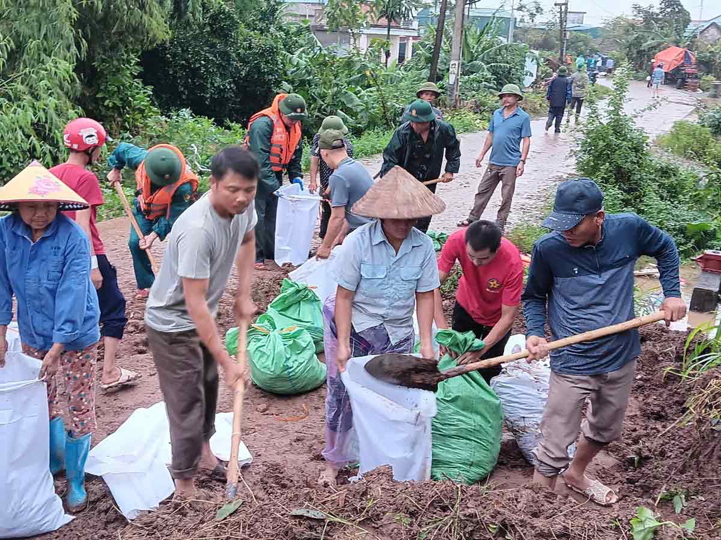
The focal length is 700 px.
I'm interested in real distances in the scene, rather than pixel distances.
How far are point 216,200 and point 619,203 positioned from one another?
696cm

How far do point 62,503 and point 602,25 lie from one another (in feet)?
230

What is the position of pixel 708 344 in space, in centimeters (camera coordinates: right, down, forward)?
(207, 44, 415)

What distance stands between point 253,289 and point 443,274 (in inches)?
101

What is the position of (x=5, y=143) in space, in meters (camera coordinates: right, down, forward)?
(-4.39, -1.57, 8.64)

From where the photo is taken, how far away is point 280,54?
1639cm

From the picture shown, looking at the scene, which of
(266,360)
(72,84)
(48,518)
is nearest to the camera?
(48,518)

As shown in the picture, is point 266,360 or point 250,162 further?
point 266,360

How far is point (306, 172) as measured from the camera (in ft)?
38.2

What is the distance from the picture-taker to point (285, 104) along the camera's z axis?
6.30 metres

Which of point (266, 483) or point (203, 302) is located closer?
point (203, 302)

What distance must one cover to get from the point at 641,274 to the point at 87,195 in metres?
5.24

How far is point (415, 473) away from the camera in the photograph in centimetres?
319

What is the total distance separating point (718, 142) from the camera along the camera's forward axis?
15.2 meters

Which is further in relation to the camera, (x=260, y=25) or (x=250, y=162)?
(x=260, y=25)

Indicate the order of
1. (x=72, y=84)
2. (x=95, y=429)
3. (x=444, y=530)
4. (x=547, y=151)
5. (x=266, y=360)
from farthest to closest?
1. (x=547, y=151)
2. (x=72, y=84)
3. (x=266, y=360)
4. (x=95, y=429)
5. (x=444, y=530)

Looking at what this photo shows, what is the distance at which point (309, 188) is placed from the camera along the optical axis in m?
7.29

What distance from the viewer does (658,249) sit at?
127 inches

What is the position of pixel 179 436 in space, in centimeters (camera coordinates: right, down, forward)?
(-80, 74, 310)

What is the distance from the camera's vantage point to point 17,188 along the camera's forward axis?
3.01m

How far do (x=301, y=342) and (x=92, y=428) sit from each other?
154cm

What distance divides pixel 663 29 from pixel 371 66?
35330 mm

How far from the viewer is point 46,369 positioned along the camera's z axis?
3.04 metres
